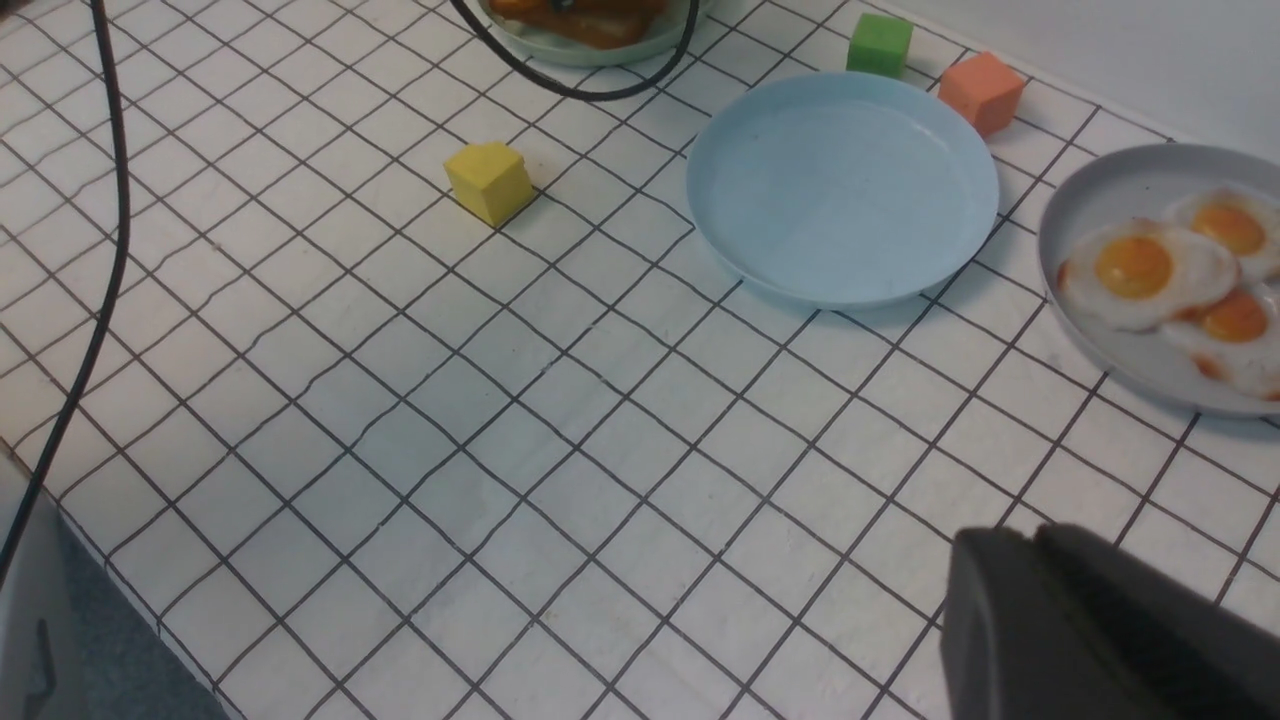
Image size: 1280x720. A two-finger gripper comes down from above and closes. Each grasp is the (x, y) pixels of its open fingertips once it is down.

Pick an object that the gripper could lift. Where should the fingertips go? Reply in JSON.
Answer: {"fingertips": [[940, 235], [991, 262]]}

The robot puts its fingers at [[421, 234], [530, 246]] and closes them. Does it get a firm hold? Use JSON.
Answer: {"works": false, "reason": "misses"}

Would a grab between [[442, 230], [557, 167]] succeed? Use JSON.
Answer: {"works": true}

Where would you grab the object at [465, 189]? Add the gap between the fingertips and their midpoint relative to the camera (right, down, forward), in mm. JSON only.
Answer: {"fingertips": [[441, 183], [546, 193]], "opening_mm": 69, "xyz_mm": [-106, -121, 580]}

